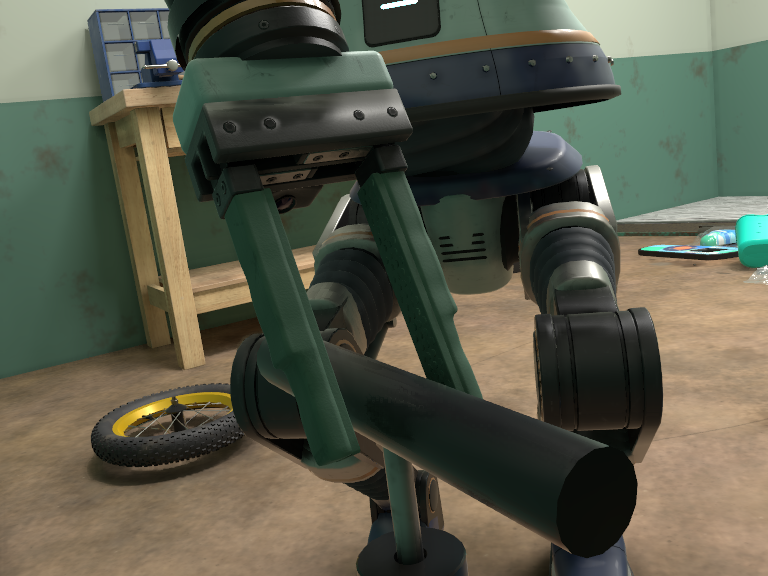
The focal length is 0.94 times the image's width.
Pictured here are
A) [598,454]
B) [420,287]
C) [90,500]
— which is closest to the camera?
[598,454]

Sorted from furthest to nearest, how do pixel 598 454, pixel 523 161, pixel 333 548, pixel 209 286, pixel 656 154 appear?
pixel 656 154 → pixel 209 286 → pixel 333 548 → pixel 523 161 → pixel 598 454

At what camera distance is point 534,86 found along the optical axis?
66.4 cm

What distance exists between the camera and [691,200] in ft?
13.96

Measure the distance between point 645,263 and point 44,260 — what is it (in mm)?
2280

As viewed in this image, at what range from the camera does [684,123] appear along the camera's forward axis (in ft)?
13.64

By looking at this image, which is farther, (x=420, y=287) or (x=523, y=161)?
(x=523, y=161)

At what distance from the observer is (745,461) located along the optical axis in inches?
48.23

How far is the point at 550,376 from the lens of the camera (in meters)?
0.64

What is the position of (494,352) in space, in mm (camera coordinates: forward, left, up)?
(2024, -308, -180)

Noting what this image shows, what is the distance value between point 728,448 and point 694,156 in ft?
11.01

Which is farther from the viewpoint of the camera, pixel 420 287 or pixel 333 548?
pixel 333 548

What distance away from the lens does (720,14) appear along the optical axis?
4.14m

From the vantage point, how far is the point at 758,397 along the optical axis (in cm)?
148.1

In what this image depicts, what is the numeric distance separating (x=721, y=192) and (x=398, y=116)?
15.007 feet

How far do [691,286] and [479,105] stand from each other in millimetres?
2068

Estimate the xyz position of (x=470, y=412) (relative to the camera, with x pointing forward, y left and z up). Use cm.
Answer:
(21.2, -2.5, -3.6)

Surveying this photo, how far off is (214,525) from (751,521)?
0.85m

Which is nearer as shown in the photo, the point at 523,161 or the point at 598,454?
the point at 598,454

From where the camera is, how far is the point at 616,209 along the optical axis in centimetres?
393.6

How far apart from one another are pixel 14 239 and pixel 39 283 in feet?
0.55

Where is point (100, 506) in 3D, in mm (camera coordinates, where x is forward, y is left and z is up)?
(1379, 538, -415)

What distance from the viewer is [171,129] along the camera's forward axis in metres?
2.18
